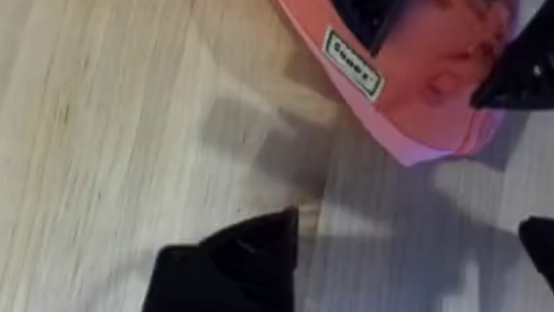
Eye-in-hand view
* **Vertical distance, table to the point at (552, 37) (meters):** 0.13
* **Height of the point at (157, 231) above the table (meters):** 0.00
